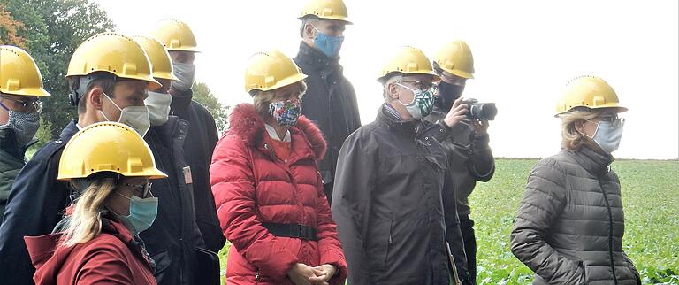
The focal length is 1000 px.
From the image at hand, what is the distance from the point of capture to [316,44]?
7.02 meters

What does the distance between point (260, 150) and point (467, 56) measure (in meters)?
2.61

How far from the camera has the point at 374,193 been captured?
5.84 meters

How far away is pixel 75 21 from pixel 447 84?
4913 cm

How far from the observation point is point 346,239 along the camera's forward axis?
18.7ft

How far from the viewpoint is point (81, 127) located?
4520 mm

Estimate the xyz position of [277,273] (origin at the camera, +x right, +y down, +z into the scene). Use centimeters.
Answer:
(-31, 66, 502)

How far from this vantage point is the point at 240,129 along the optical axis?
17.2ft

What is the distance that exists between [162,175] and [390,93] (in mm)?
2499

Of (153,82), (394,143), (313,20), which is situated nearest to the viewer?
(153,82)

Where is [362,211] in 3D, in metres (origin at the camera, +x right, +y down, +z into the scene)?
(0.14, 0.40, 5.77)

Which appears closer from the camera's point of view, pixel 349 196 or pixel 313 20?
pixel 349 196

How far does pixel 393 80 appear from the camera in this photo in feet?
20.4

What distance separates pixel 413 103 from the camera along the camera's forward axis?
6129 mm

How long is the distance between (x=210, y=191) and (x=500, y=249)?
10902 millimetres

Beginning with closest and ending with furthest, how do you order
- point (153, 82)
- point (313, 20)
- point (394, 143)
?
point (153, 82) → point (394, 143) → point (313, 20)

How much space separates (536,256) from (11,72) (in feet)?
11.0

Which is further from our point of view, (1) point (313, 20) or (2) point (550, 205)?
(1) point (313, 20)

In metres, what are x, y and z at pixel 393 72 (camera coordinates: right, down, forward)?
(0.34, -0.44, 6.24)

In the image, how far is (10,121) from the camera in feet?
19.6

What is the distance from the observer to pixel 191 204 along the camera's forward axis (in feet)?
17.0

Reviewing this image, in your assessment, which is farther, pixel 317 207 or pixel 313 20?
pixel 313 20

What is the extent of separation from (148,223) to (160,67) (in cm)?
171
